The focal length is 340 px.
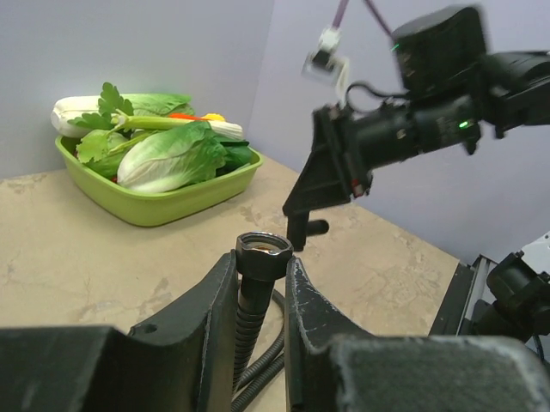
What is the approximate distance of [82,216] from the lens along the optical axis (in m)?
0.546

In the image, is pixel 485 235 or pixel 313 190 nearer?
pixel 313 190

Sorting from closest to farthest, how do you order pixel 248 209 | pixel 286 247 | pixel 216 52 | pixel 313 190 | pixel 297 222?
pixel 286 247 < pixel 313 190 < pixel 297 222 < pixel 248 209 < pixel 216 52

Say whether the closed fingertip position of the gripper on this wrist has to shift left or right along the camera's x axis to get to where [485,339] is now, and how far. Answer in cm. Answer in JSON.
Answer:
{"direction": "right", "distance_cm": 2.9}

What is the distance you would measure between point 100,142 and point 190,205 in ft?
0.576

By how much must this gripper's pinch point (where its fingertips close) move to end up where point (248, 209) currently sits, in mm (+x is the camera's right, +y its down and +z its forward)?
(-58, -24, 551)

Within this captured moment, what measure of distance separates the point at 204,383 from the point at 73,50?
684 millimetres

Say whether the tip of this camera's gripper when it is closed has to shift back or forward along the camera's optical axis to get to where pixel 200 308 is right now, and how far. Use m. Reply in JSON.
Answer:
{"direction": "back", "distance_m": 0.060}

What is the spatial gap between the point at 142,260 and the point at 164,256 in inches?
1.31

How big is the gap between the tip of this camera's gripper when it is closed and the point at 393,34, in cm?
25.3

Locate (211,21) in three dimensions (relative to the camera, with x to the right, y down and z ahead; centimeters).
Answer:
(-15.9, -43.4, 77.0)

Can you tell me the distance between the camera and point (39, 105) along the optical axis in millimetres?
573

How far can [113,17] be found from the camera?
0.601 meters

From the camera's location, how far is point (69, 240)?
1.616 ft

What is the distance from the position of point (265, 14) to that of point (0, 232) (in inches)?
30.80

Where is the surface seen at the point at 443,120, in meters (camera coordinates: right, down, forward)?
(0.146, -0.079, 0.298)

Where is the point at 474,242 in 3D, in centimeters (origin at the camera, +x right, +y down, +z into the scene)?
(44.7, 7.8, 76.4)

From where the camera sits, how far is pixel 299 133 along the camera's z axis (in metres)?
0.965

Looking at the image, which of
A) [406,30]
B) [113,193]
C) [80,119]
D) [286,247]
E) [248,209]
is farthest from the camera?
[248,209]

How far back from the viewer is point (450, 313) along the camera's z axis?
22.59 inches

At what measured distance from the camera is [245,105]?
1007 millimetres

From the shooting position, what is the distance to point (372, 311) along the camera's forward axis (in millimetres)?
530

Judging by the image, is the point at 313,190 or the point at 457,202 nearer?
the point at 313,190

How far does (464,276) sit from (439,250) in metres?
0.085

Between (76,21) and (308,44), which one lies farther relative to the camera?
(308,44)

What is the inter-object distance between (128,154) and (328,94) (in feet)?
1.829

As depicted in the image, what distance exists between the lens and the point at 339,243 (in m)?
0.675
